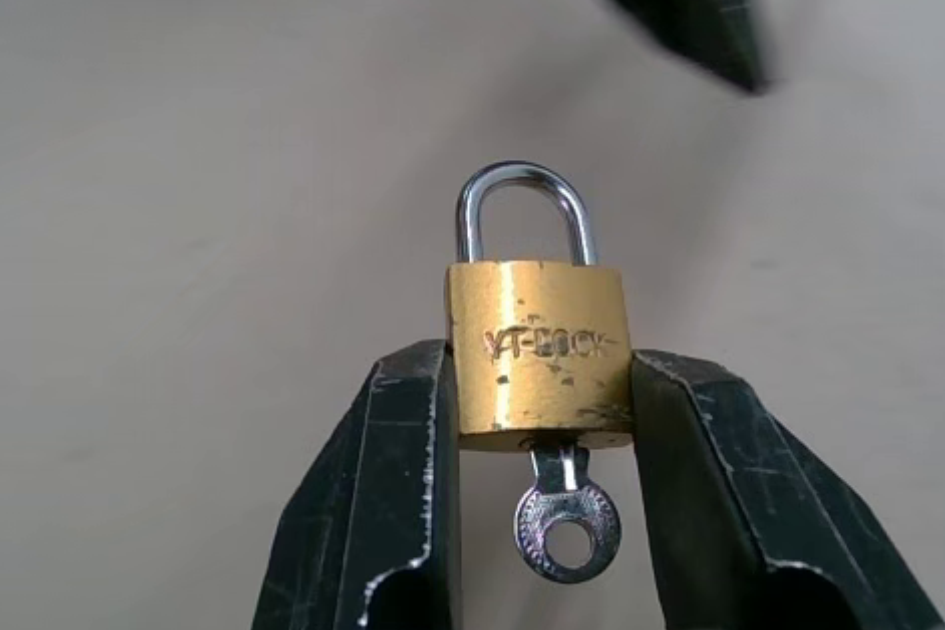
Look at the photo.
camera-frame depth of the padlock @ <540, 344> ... 10.1 cm
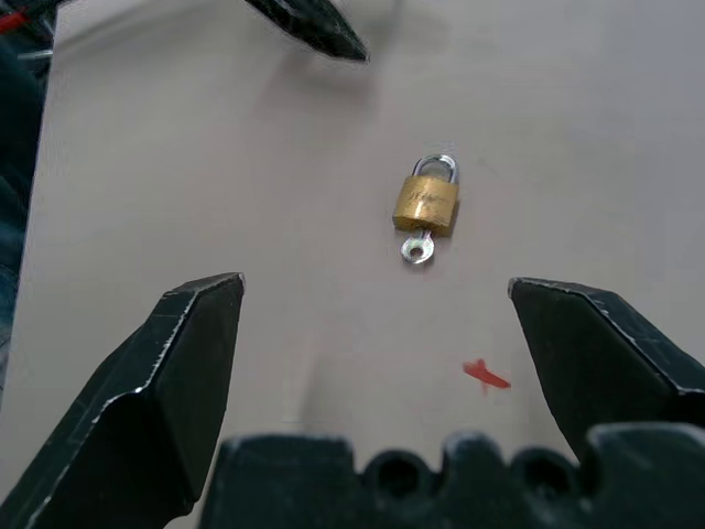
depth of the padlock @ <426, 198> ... 18.0 cm
